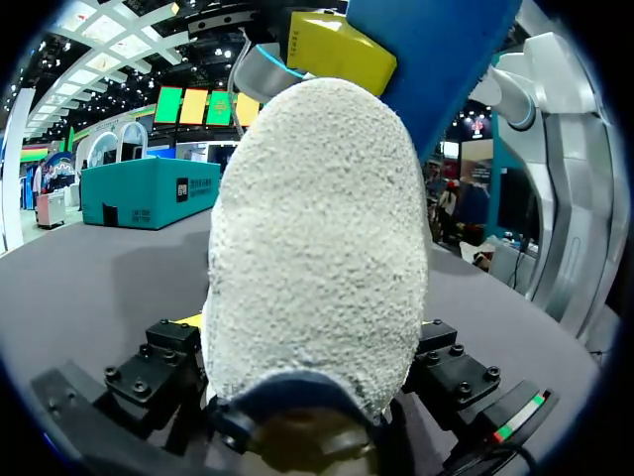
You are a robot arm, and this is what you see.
Q: How much further from the lens than the surface at x=141, y=208 is the surface at x=146, y=143? A rough figure will do. Answer in a sentence.
A: The depth offset of the surface at x=146, y=143 relative to the surface at x=141, y=208 is 3693 millimeters.
Q: Work out how far the surface at x=145, y=318 is from the camera's viewpoint. A rough figure will do. Answer in a sentence.
A: The surface at x=145, y=318 has a depth from the camera of 118 millimeters.
Q: I need to know which of the surface at x=443, y=276 and the surface at x=477, y=166 is farther from the camera. Answer in a sentence.
A: Of the surface at x=443, y=276 and the surface at x=477, y=166, the more distant from the viewpoint is the surface at x=477, y=166.
Q: distance camera the surface at x=160, y=195
A rough figure will do. Answer in a sentence.
A: The camera is separated from the surface at x=160, y=195 by 329 millimeters.
